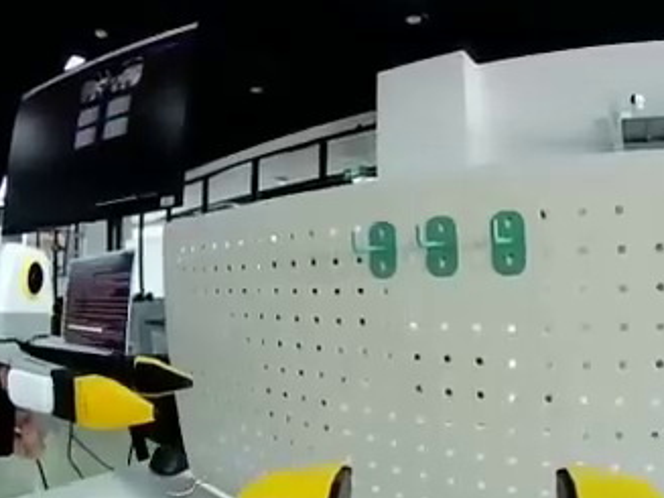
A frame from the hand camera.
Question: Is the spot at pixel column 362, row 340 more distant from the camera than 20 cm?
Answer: Yep.

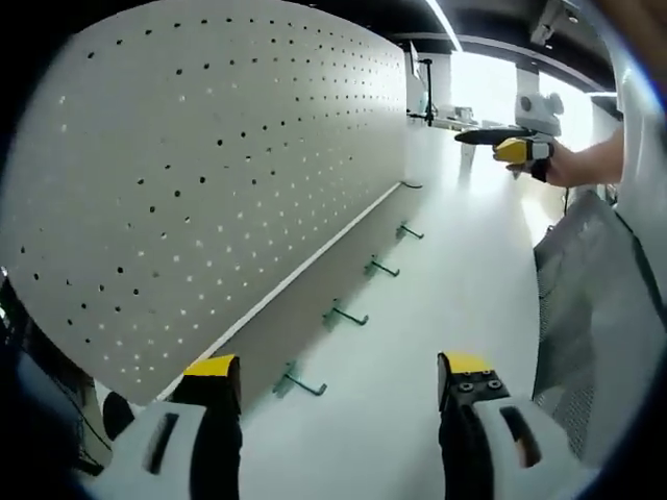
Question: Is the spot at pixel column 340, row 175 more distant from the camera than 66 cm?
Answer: Nope.

